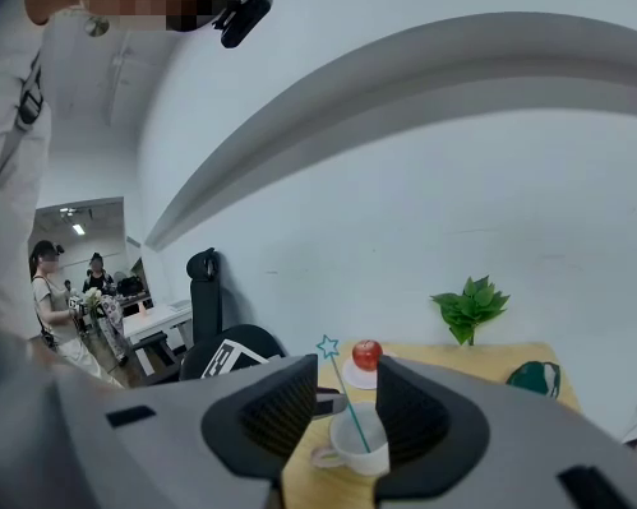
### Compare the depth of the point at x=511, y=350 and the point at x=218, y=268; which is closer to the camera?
the point at x=511, y=350

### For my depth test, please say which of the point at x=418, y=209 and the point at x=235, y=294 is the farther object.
the point at x=235, y=294

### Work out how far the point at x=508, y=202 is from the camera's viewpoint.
roughly 32 cm

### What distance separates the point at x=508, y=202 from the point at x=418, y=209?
roughly 23 cm

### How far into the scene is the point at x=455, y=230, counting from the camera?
roughly 41 cm

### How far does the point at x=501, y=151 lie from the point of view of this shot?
roughly 31 cm

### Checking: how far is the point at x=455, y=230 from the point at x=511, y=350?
roughly 36 cm

